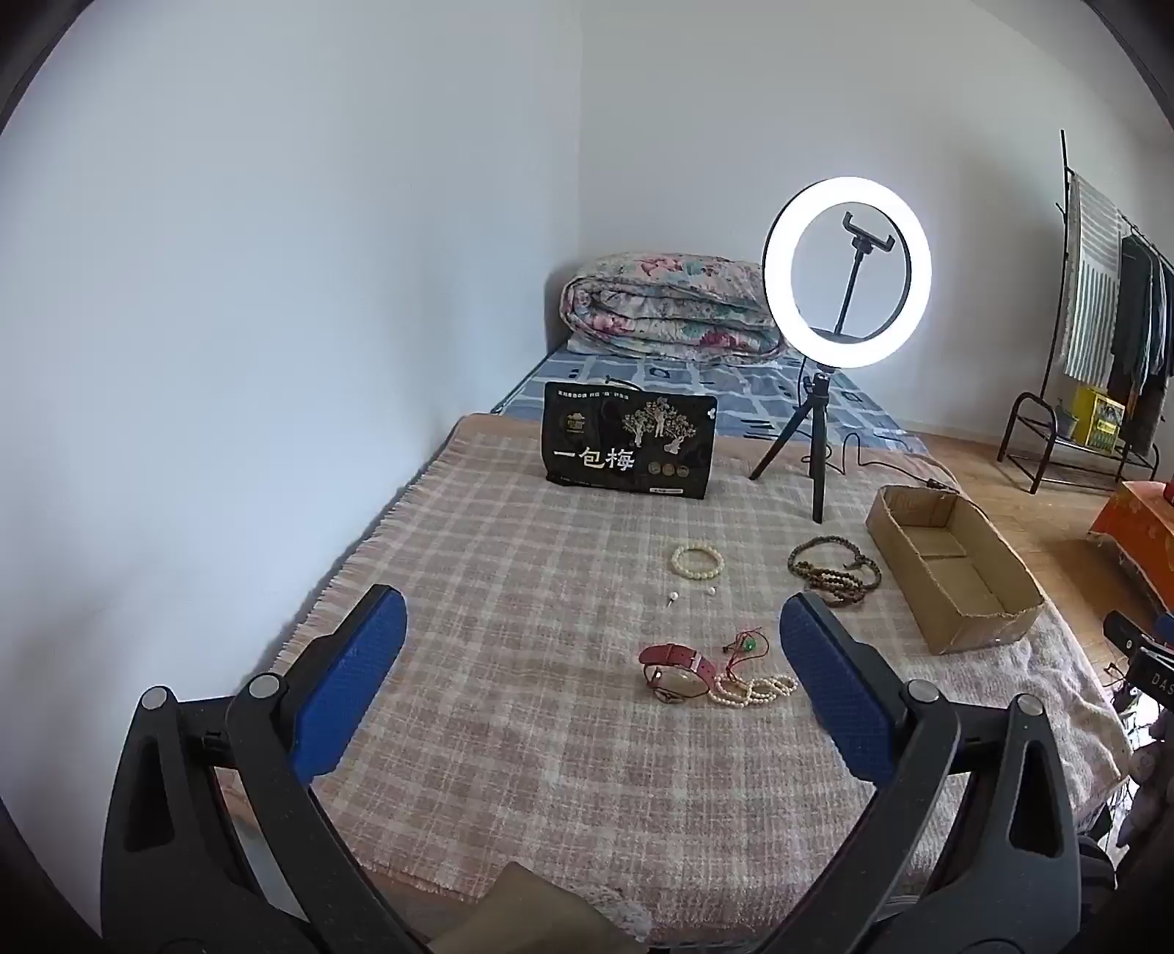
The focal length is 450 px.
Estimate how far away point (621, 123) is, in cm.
141.0
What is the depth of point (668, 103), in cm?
133.8
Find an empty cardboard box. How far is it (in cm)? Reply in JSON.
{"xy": [954, 566], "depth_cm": 45.1}
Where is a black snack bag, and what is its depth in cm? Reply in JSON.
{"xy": [628, 448], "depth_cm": 61.7}
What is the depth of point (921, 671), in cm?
32.6
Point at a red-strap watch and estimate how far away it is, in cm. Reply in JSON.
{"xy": [672, 665], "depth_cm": 32.0}
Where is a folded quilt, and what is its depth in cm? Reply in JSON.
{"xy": [668, 309], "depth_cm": 130.4}
